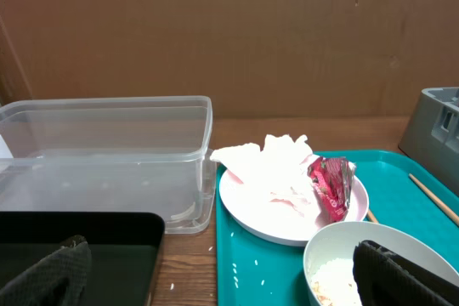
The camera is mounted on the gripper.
Seen from the wrist camera, the bowl @ (333, 243) is offset from the fingertips by 4.2 inches to the right.
The left/right gap between the gripper fingers and the red snack wrapper measures 5.7 inches to the right.
In the pointing direction, the distance still to close between the jaws and the chopstick @ (448, 212) is 7.8 inches.
The off-center distance of the teal tray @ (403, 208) from the gripper centerline is 9.0 inches to the right.
